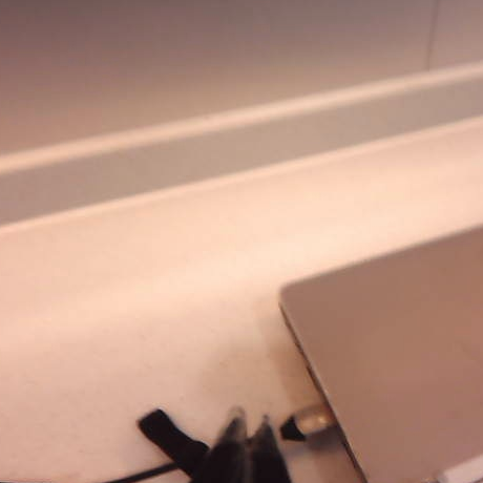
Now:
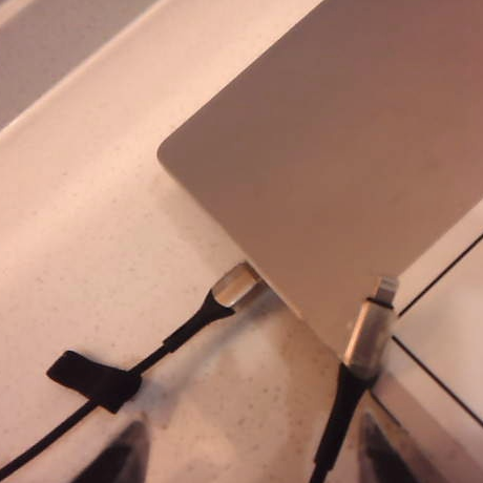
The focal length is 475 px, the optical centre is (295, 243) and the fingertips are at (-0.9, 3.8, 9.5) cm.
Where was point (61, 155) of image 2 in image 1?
[186, 242]
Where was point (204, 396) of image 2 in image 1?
out of view
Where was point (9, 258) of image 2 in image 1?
[120, 308]
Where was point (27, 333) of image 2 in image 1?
[120, 376]
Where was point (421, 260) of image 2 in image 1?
[461, 468]
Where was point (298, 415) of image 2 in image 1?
out of view
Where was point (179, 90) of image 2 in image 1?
[296, 239]
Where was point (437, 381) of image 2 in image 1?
out of view
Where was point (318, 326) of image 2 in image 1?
out of view
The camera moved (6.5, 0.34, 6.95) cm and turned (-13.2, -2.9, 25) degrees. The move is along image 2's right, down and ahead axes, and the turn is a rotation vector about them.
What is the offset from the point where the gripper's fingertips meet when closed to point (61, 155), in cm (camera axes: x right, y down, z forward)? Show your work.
Same point in image 1: (186, 242)
Lens distortion: small
Corrected for the turn = (186, 242) rotated by (13.2, 2.9, -25) degrees = (195, 177)
Parallax in x = 195 - 61 = 134 px
Pixels from centre = 195 - 295 = -100 px
Depth = (focal length * move right - pixels from centre * move ahead) / parallax = (475 * 6.5 - (-100) * 6.95) / 134 = (3087.5 - (-695)) / 134 = 3782.5 / 134 = 28.2 cm
Right of the camera = (x - centre x) * depth / focal length = (61 - 295) * 28.2 / 475 = -13.9 cm
Down from the camera = (y - centre y) * depth / focal length = (155 - 243) * 28.2 / 475 = -5.2 cm
Offset = (right, down, depth) - fingertips = (-13.9, -5.2, 28.2) - (-0.9, 3.8, 9.5) = (-13.0, -9.0, 18.7) cm
If I closed now, would that point be between the fingertips? no
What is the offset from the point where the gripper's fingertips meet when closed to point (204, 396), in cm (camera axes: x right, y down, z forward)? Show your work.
Same point in image 1: out of view, so can't triangulate
Depth ~ 16.7 cm
Right of the camera = (x - centre x) * depth / focal length = (204 - 295) * 16.7 / 475 = -3.2 cm
Down from the camera = (y - centre y) * depth / focal length = (396 - 243) * 16.7 / 475 = 5.4 cm
Offset = (right, down, depth) - fingertips = (-3.2, 5.4, 16.7) - (-0.9, 3.8, 9.5) = (-2.3, 1.6, 7.2) cm
If I closed now, would that point be between the fingertips? no
